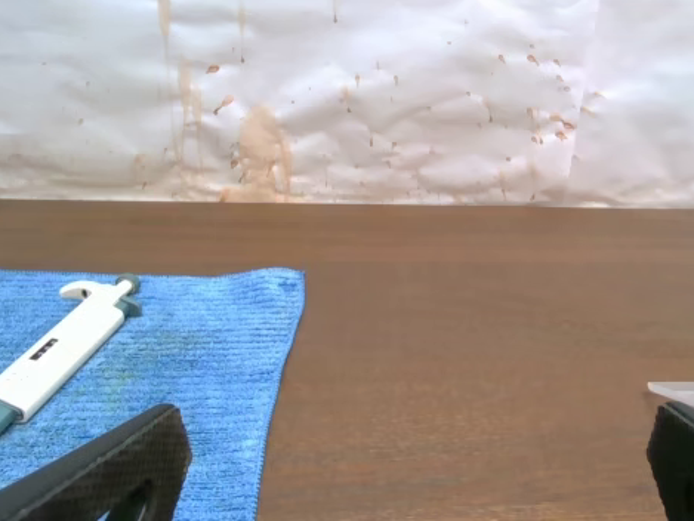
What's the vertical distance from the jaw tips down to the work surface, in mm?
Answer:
174
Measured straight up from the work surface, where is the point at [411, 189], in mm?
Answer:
18
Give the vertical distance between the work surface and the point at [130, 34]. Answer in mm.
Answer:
189
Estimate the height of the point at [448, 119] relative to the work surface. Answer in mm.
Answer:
109
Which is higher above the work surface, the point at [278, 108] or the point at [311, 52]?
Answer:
point at [311, 52]
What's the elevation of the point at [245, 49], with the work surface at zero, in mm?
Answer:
179
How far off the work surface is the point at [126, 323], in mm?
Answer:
0
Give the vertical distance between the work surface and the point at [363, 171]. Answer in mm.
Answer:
41
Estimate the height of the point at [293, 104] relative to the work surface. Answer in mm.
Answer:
120
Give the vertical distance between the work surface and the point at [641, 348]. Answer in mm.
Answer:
0
